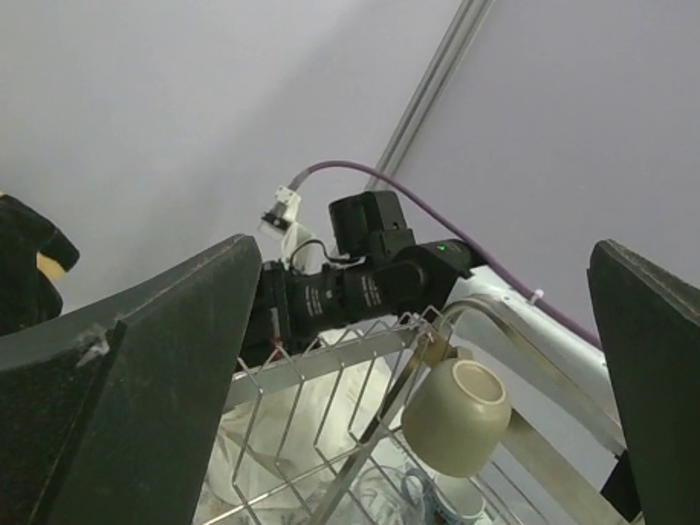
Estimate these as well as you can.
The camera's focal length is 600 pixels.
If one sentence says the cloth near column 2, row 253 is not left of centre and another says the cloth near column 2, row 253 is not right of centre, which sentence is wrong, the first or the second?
The first.
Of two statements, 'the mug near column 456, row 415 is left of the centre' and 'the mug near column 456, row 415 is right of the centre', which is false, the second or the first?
The first.
